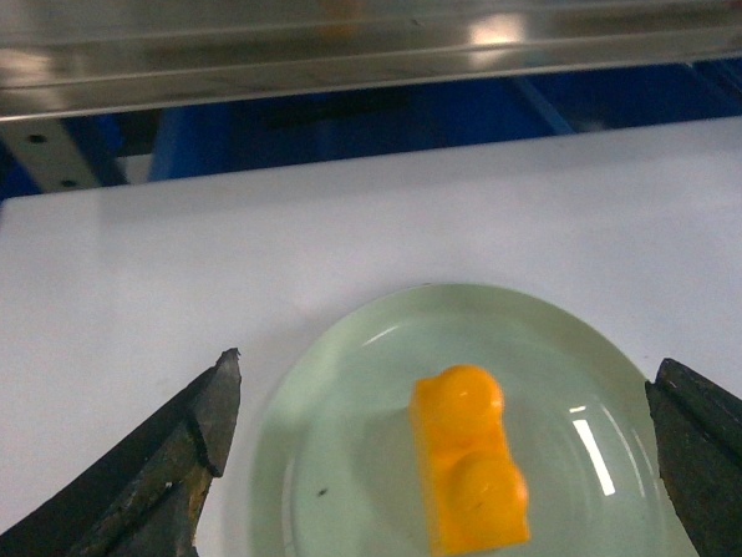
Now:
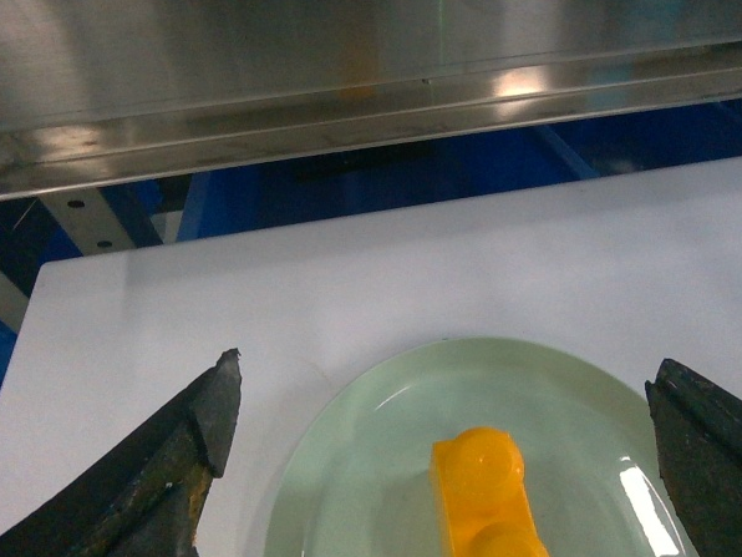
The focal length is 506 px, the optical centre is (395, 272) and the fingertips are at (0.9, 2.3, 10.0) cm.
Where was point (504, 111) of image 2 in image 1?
[487, 59]
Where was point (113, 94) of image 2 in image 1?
[67, 16]
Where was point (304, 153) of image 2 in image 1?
[286, 92]
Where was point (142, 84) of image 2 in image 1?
[96, 7]
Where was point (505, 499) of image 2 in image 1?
[484, 431]
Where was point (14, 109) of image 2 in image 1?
out of view
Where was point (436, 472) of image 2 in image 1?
[417, 408]
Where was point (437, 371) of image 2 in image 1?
[418, 315]
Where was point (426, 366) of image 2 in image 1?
[407, 311]
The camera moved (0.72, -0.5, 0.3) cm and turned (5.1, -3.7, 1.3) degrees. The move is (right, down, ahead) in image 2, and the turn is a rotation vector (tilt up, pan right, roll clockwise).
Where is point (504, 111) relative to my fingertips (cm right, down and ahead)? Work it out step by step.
In image 1: (487, 59)
Lens distortion: small
Corrected for the turn = (487, 59) rotated by (-5.1, 3.7, -1.3) degrees = (513, 105)
Shift in x = 513 - 504 = 9 px, too small to triangulate
Depth ≈ 26.2 cm
Right of the camera = (x - centre x) × depth / focal length = (504 - 395) × 26.2 / 506 = 5.6 cm
Down from the camera = (y - centre y) × depth / focal length = (111 - 272) × 26.2 / 506 = -8.3 cm
From the fingertips = (right, down, depth) - fingertips = (5.6, -8.3, 26.2) - (0.9, 2.3, 10.0) = (4.7, -10.6, 16.2) cm
Between the fingers? no
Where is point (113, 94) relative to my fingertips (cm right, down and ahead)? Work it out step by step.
In image 1: (67, 16)
Lens distortion: small
Corrected for the turn = (67, 16) rotated by (-5.1, 3.7, -1.3) degrees = (118, 85)
Shift in y = 85 - 94 = -9 px, too small to triangulate
Depth ≈ 21.2 cm
Right of the camera = (x - centre x) × depth / focal length = (113 - 395) × 21.2 / 506 = -11.8 cm
Down from the camera = (y - centre y) × depth / focal length = (94 - 272) × 21.2 / 506 = -7.5 cm
From the fingertips = (right, down, depth) - fingertips = (-11.8, -7.5, 21.2) - (0.9, 2.3, 10.0) = (-12.7, -9.8, 11.2) cm
Between the fingers? no
